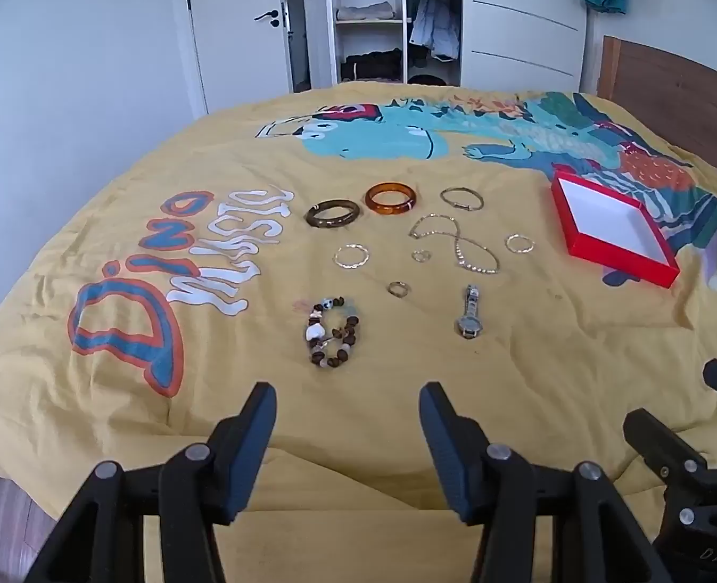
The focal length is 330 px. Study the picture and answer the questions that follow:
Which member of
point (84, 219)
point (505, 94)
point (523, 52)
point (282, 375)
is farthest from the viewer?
point (523, 52)

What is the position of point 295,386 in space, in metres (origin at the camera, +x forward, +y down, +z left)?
(0.250, 0.075, 0.050)

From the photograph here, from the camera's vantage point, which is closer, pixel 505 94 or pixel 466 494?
pixel 466 494

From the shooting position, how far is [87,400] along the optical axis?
22.7 centimetres

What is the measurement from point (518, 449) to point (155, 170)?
0.885 meters

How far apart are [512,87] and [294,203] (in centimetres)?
160.0

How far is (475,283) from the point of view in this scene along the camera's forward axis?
344 mm

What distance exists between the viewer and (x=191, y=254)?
378 millimetres

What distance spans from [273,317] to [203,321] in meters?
0.072

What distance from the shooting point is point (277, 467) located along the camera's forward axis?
0.189m

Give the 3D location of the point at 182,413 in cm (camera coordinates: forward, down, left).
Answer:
(23.0, 10.1, 14.6)

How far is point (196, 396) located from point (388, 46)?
208.6cm

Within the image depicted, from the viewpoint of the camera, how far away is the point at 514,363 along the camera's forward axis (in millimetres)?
264

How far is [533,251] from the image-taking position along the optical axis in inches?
15.17

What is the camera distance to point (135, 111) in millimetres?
1391

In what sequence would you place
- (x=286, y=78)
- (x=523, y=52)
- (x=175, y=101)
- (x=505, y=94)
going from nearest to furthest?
(x=505, y=94) → (x=523, y=52) → (x=286, y=78) → (x=175, y=101)

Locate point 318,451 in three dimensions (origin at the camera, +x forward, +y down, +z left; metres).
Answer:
(0.210, 0.112, 0.028)

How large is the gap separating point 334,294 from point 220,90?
2294mm

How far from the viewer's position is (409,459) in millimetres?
205

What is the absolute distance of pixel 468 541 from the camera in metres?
0.150

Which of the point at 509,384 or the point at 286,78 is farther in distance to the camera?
the point at 286,78

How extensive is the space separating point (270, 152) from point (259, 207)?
242mm

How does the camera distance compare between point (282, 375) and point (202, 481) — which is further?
point (282, 375)
